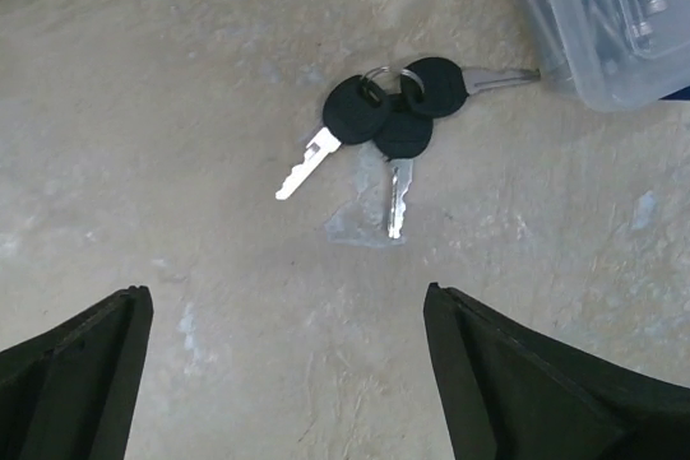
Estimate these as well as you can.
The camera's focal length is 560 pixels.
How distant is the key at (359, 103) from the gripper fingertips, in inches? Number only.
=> 3.2
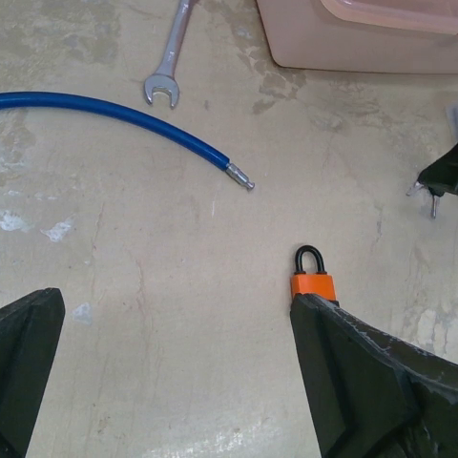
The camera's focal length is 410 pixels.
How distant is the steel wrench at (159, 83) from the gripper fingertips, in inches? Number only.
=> 11.7
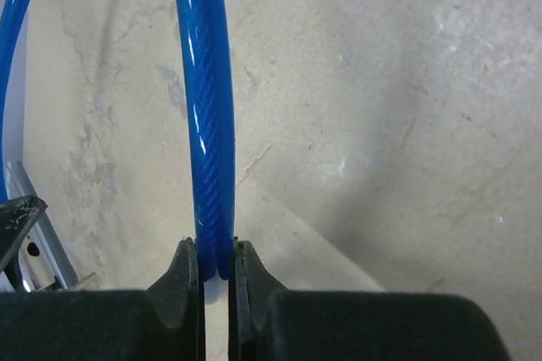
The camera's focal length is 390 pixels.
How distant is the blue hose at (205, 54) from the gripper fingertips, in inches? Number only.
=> 2.9
